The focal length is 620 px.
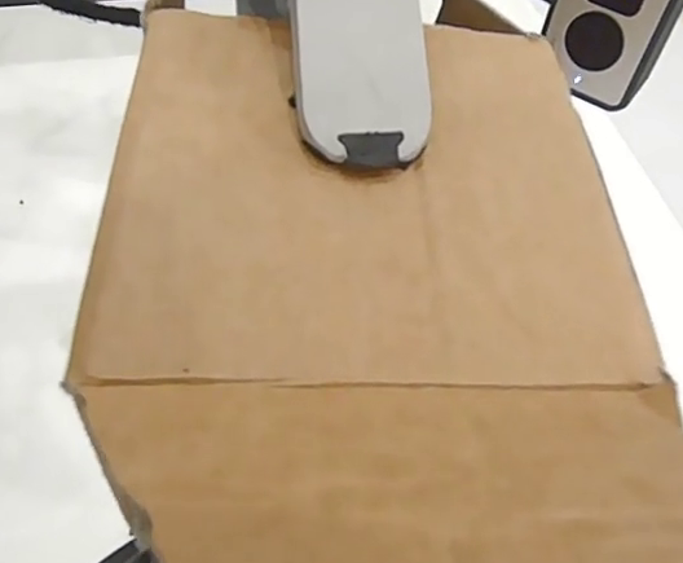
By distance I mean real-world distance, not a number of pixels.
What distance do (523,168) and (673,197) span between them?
1.766 m

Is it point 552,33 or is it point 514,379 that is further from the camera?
point 552,33

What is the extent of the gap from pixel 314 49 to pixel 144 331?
0.051 metres

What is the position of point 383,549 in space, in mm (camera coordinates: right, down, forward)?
(4, 29, 64)

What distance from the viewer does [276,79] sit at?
0.111 metres

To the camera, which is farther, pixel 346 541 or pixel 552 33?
pixel 552 33

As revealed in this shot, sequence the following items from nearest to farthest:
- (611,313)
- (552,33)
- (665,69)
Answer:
(611,313), (552,33), (665,69)

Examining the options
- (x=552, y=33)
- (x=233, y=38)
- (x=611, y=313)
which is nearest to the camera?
(x=611, y=313)

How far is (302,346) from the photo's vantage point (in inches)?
3.20

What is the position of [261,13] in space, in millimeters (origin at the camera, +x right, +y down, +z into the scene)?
(-17, -52, 124)

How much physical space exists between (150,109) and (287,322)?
1.80 inches

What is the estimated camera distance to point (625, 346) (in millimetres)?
85

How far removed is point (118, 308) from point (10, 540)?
1.042 feet

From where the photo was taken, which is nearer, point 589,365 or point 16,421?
point 589,365

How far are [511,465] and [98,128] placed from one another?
18.71 inches

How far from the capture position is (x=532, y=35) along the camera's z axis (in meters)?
0.128

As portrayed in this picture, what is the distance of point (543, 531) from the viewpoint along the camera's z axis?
2.64 inches

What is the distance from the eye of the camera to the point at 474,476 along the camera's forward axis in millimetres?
71

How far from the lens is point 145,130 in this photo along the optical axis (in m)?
0.101

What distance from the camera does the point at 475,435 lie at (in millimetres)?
75

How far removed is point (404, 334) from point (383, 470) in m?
0.020

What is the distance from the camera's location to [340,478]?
0.070m

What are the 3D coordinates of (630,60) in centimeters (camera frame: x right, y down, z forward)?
(8.5, -6.6, 18.7)
